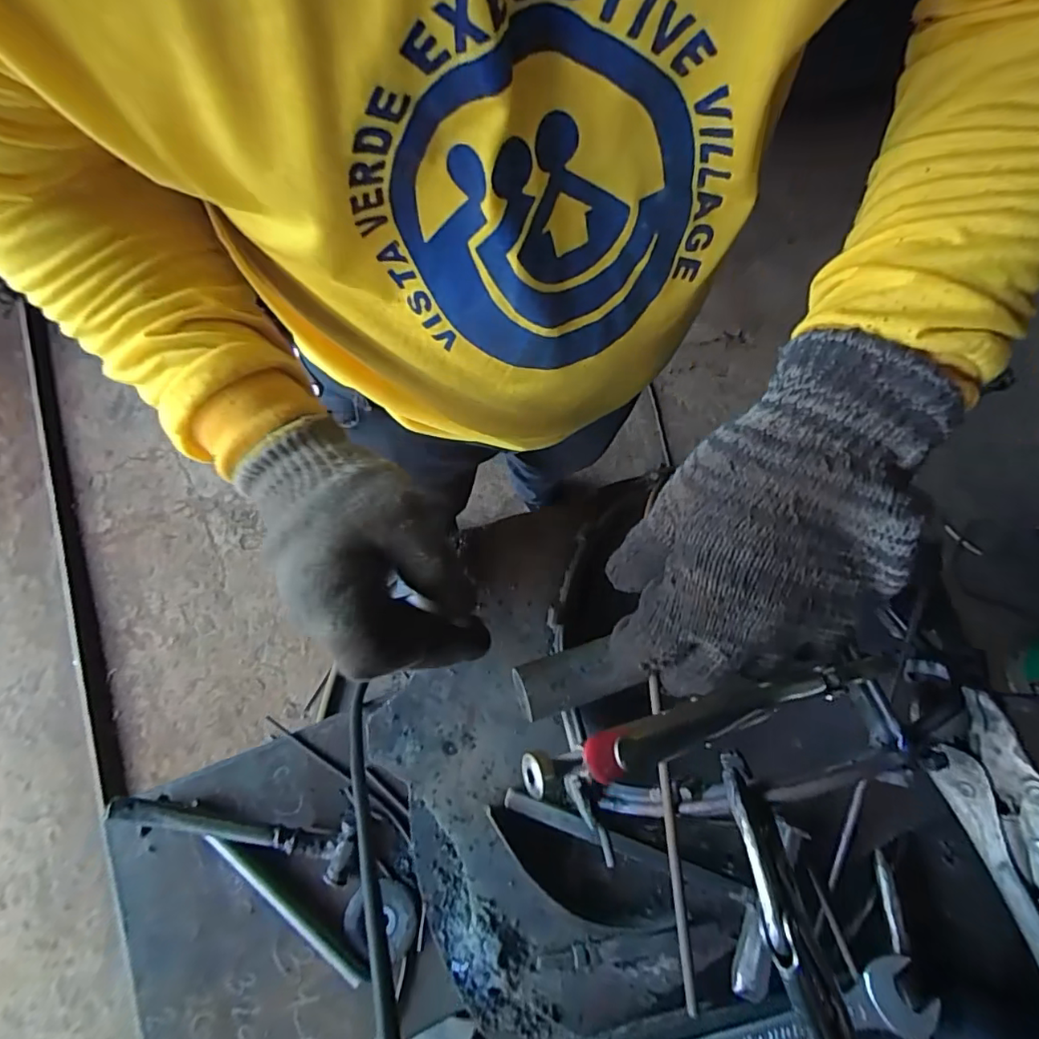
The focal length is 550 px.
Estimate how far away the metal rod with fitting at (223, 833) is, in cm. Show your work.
Edge pixels: (107, 817), (355, 848)
Real size: about 25.4 cm
Size in the image = sqrt((355 - 107)^2 + (848 - 817)^2) = 250 px
Distance = focal length * real size / size in the image = 550 * 25.4 / 250 = 55.9 cm
